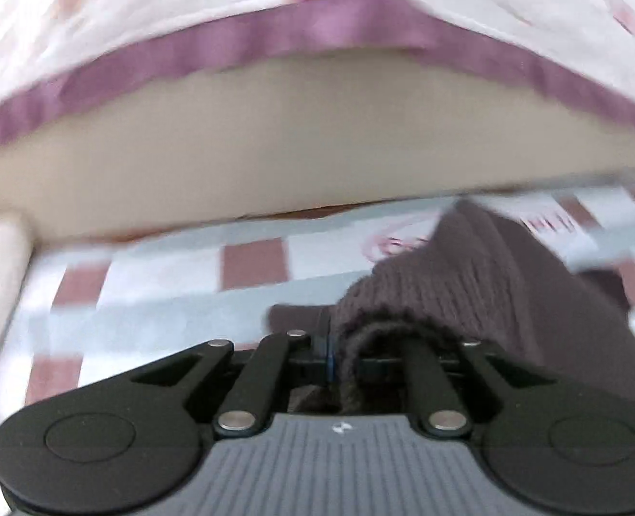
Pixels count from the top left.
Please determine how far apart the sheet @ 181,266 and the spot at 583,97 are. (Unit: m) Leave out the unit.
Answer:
0.555
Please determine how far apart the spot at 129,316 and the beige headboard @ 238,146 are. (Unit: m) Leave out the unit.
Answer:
0.217
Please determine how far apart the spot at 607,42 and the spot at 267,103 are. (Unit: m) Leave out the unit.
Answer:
0.456
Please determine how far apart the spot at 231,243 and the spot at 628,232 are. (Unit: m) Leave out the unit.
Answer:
0.488
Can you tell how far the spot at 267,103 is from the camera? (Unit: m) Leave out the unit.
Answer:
0.355
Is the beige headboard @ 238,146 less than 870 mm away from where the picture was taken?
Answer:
Yes.
